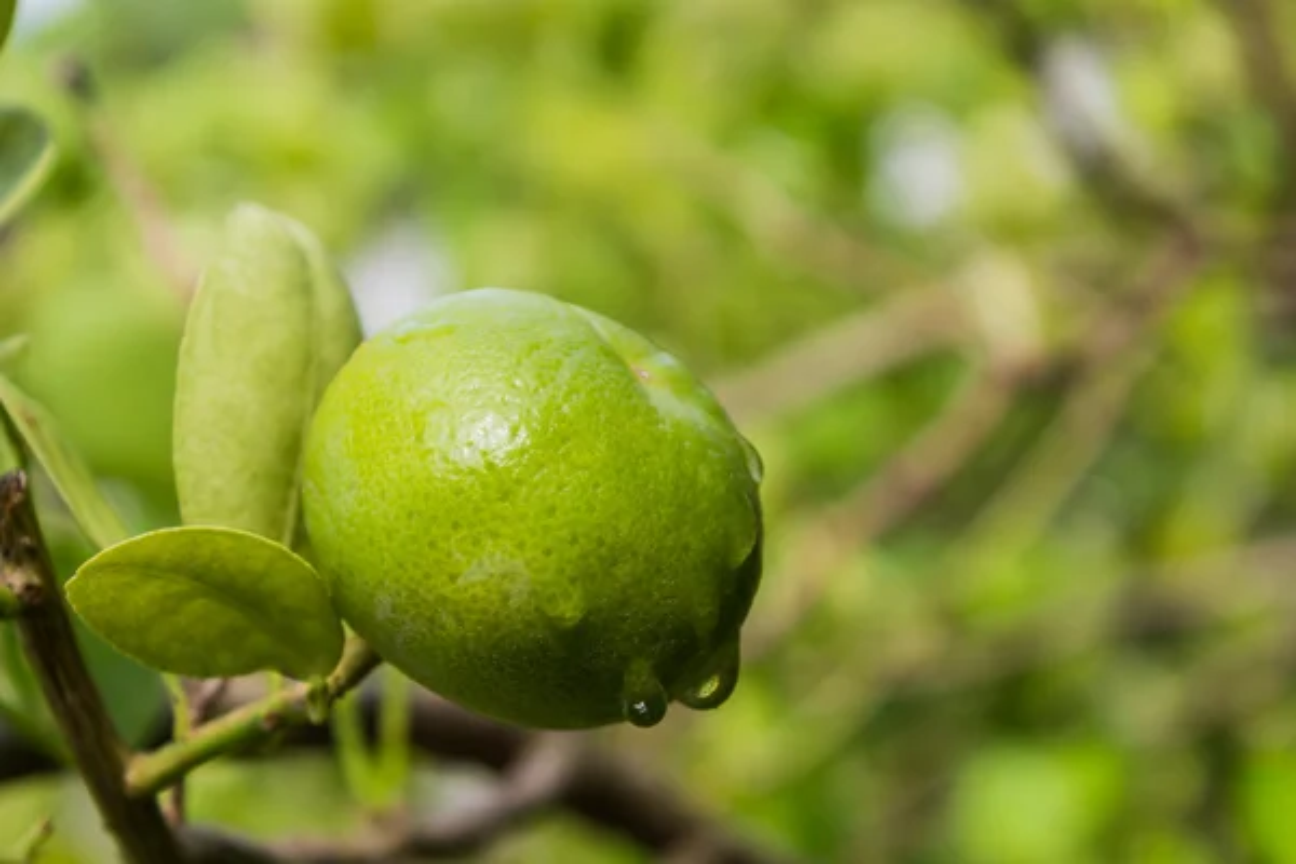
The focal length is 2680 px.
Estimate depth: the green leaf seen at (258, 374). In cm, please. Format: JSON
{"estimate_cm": 28.6}
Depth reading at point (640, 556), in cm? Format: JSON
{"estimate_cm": 26.2}
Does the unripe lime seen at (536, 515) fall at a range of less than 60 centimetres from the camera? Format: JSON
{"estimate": true}
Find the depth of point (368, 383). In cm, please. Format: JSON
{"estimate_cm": 27.1}
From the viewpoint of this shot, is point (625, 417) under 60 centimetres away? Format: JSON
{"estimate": true}
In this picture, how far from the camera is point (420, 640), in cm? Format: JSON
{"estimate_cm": 26.4}
